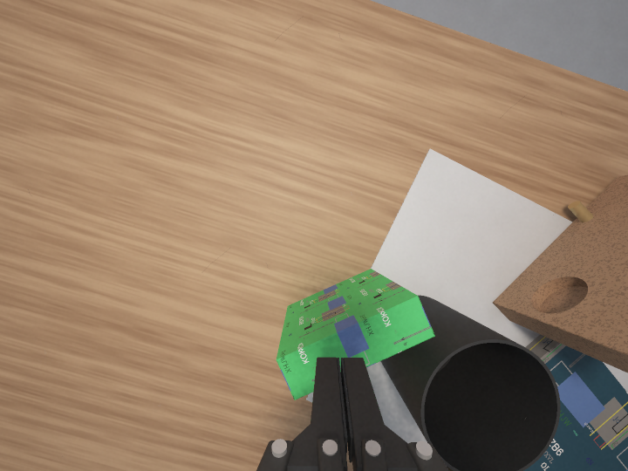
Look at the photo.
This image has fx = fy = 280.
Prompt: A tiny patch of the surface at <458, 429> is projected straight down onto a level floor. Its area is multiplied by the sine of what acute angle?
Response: 0°.

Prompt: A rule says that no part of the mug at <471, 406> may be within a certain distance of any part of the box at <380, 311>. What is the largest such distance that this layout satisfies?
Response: 14 mm.

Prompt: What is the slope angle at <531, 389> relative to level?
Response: 90°.

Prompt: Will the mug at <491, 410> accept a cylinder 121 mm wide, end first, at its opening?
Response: No.

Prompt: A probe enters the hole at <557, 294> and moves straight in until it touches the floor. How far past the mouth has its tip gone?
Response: 11 mm.

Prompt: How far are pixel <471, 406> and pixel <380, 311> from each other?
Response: 138 mm.

